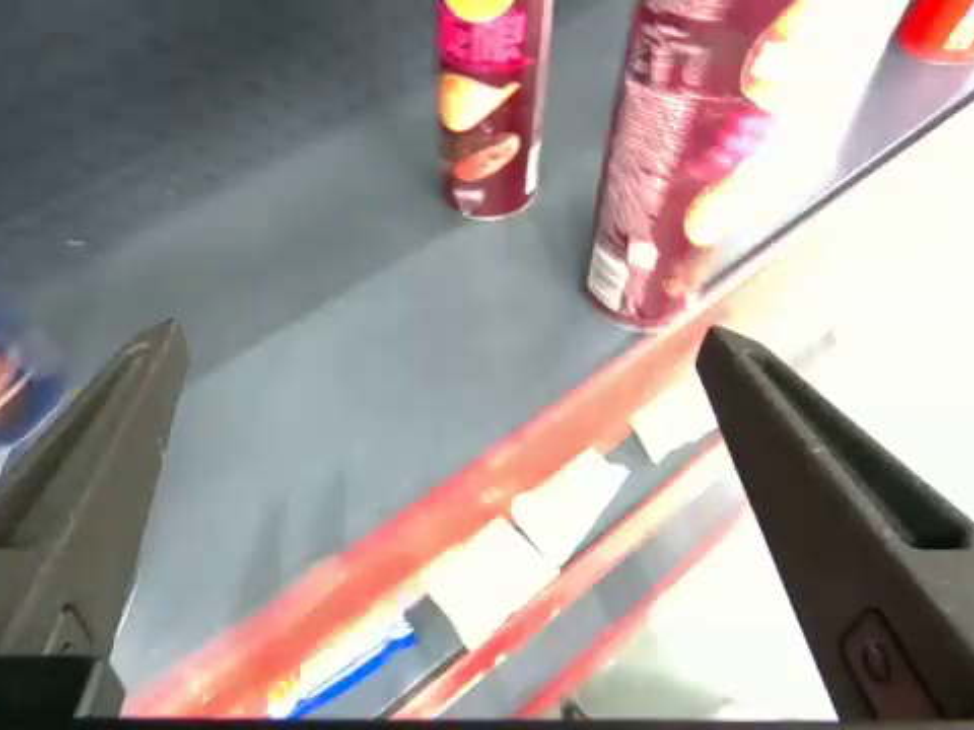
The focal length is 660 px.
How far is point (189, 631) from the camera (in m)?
0.302
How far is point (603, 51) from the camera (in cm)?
55.4
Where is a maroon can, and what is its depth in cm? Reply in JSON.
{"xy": [494, 31], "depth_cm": 34.9}
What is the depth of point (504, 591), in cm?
70.1
